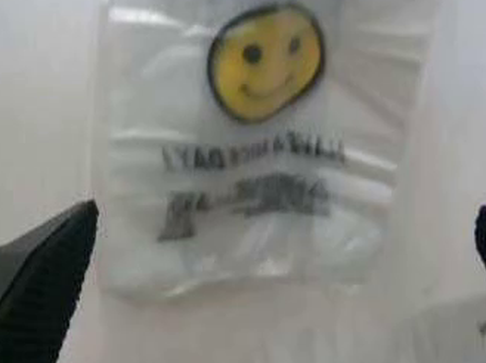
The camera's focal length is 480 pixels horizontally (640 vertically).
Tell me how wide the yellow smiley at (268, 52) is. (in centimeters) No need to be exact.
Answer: approx. 12 cm
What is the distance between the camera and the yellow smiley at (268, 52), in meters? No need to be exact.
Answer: approx. 0.43 m
